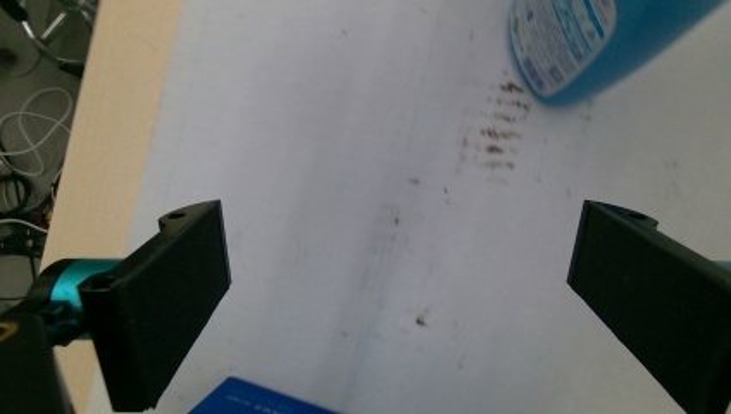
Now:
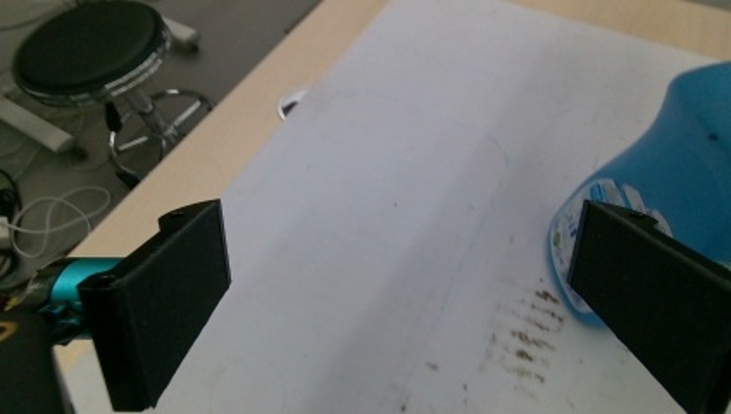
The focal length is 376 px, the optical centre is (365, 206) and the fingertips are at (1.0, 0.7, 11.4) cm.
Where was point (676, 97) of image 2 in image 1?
out of view
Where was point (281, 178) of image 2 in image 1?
[217, 38]
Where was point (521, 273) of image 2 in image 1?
[484, 70]
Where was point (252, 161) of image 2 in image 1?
[178, 27]
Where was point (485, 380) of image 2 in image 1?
[462, 180]
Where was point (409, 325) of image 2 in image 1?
[385, 152]
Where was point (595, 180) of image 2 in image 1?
out of view
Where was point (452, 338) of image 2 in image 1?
[427, 153]
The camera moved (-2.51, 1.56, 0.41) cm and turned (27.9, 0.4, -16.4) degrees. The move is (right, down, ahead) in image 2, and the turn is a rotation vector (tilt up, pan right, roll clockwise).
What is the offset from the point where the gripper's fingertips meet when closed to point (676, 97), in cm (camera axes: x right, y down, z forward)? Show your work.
In image 1: out of view, so can't triangulate
Estimated depth ~ 15.5 cm
Right of the camera ~ 13.0 cm
Down from the camera ~ -4.6 cm
Offset = (right, down, depth) - fingertips = (13.0, -4.6, 15.5) - (1.0, 0.7, 11.4) = (12.0, -5.3, 4.1) cm
Would closing now pinch that exact spot? no
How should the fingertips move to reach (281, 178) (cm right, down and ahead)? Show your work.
In image 1: (217, 38)
Lens distortion: small
Without the rotation = (217, 38) rotated by (-27.9, -0.4, 16.4) degrees = (253, 198)
Parallax in x = 253 - 281 = -28 px
Pixels from centre = 253 - 365 = -112 px
Depth = (focal length * move right - pixels from centre * move ahead) / parallax = (376 * (-2.51) - (-112) * 0.41) / (-28) = (-943.76 - (-45.92)) / (-28) = -897.84 / (-28) = 32.1 cm
Right of the camera = (x - centre x) * depth / focal length = (281 - 365) * 32.1 / 376 = -7.2 cm
Down from the camera = (y - centre y) * depth / focal length = (178 - 206) * 32.1 / 376 = -2.4 cm
Offset = (right, down, depth) - fingertips = (-7.2, -2.4, 32.1) - (1.0, 0.7, 11.4) = (-8.2, -3.1, 20.7) cm
Would closing now pinch that exact spot? no
